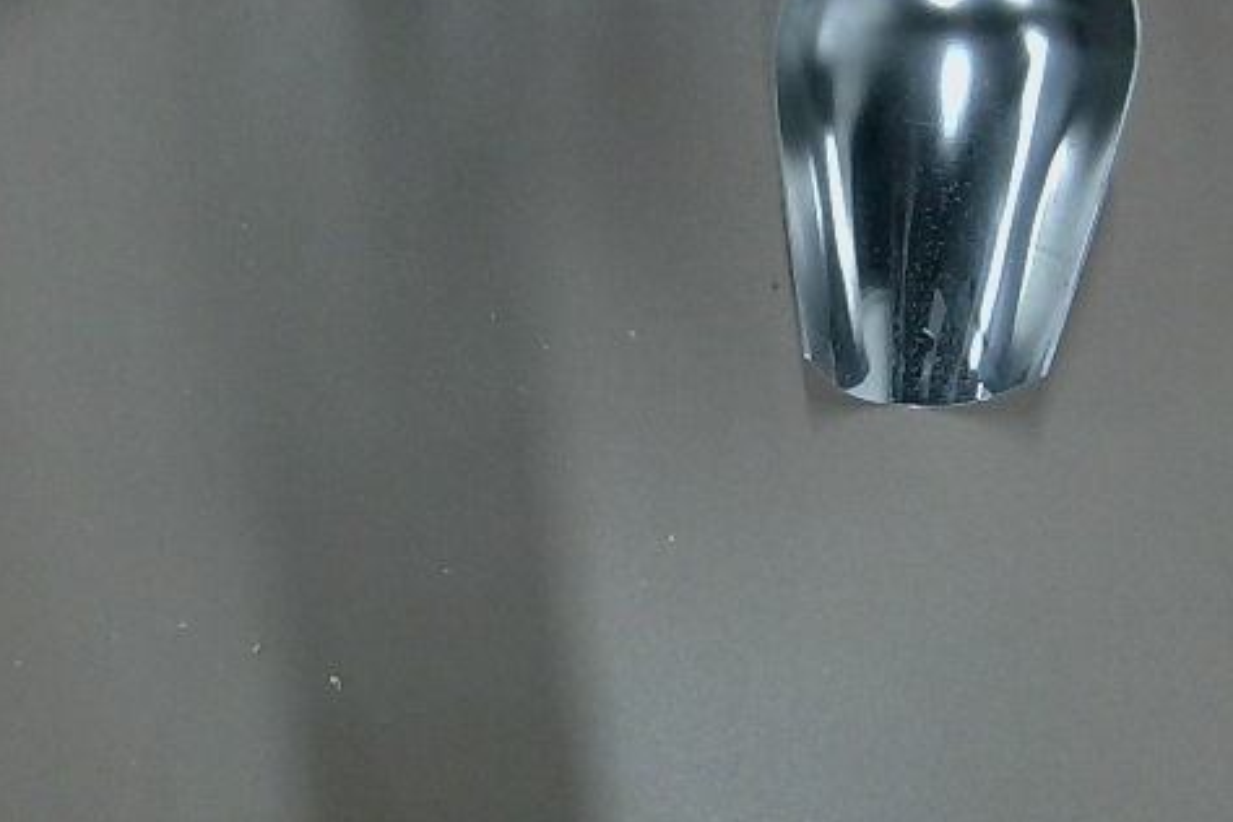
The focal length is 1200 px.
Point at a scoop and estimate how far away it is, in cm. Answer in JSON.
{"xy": [955, 157], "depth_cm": 32.8}
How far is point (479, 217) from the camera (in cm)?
36.7
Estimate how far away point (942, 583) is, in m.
0.36
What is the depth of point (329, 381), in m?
0.37
